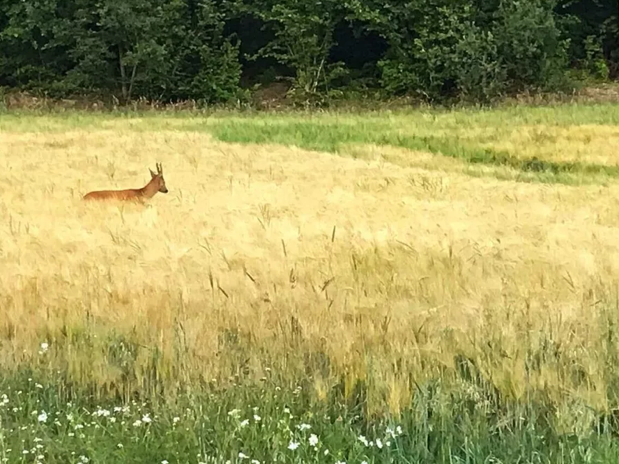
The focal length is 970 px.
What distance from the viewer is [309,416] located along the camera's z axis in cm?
487

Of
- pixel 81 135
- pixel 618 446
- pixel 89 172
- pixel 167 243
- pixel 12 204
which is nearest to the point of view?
pixel 618 446

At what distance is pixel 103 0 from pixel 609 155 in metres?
30.5

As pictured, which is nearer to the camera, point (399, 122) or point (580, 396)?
point (580, 396)

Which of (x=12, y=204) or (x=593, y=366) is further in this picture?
(x=12, y=204)

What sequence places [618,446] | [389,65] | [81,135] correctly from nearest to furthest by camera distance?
[618,446]
[81,135]
[389,65]

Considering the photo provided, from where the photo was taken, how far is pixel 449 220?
12289mm

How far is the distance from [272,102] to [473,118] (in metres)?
17.4

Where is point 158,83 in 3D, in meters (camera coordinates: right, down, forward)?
(-7.14, -7.00, 46.11)

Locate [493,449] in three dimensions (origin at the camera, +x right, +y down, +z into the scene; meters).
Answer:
(0.88, 1.04, 4.61)

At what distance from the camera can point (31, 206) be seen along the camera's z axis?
13.8 m

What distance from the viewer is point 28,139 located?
25824 mm

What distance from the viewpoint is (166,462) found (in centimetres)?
420

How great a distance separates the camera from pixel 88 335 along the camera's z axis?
259 inches

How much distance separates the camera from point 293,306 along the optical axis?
699 centimetres

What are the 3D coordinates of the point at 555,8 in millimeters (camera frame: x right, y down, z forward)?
(12241, -11090, 48616)

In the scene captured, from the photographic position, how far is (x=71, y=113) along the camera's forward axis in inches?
1581

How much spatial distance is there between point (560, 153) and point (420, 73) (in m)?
23.9

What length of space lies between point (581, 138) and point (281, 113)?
18092 mm

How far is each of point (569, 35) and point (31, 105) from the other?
26.2 m

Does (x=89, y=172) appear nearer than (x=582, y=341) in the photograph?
No

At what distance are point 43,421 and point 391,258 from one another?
4754 mm

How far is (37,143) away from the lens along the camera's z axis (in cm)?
2490
